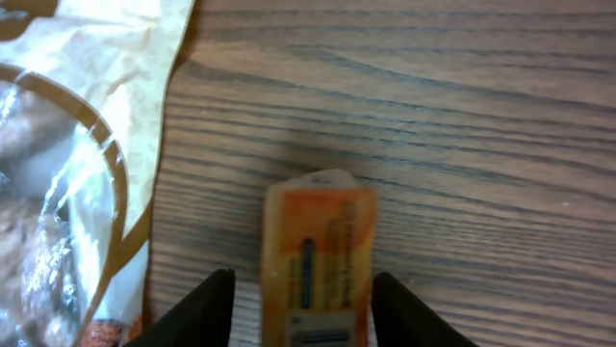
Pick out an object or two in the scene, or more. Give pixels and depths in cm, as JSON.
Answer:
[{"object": "small orange packet", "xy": [320, 255], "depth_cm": 7.7}]

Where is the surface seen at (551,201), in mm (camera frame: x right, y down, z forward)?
(90, 11, 113)

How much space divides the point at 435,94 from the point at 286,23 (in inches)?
2.49

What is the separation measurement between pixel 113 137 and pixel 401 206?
0.108 metres

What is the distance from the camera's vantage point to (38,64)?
0.099m

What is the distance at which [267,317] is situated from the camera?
7.7 centimetres

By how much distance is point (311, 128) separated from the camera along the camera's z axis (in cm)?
12.0

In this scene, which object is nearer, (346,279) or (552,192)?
(346,279)

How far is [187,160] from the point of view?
12.3 centimetres

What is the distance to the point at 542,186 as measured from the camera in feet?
0.372

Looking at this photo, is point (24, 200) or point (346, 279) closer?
point (346, 279)

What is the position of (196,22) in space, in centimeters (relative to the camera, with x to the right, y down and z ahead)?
(-4.3, -6.0, 12.3)

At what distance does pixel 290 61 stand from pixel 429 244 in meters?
0.087

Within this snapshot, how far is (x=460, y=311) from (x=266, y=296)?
0.263 feet

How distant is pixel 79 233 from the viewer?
4.23 inches

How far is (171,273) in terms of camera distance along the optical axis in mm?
123

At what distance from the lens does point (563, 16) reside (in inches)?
4.47
